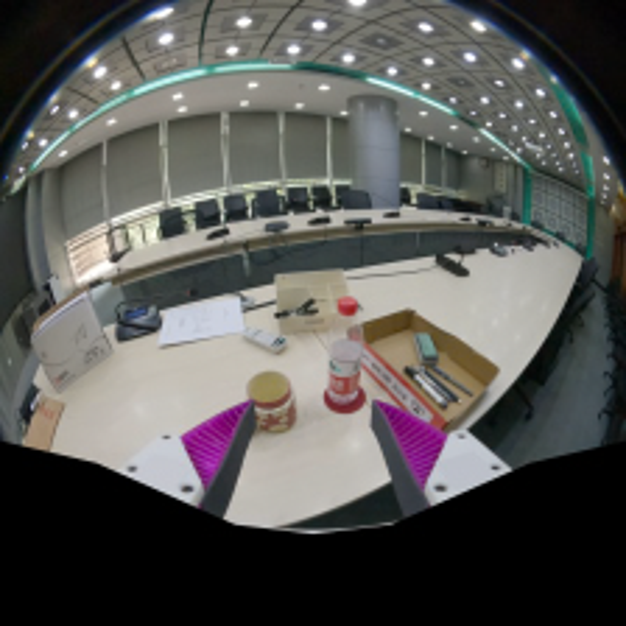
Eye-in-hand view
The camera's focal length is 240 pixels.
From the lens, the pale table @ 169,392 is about 50 cm away.
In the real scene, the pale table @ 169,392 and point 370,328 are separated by 54 cm, point to point.
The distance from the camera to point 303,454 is 38 cm.
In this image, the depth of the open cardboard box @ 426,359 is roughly 55 cm.
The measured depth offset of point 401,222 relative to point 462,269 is 124 cm.
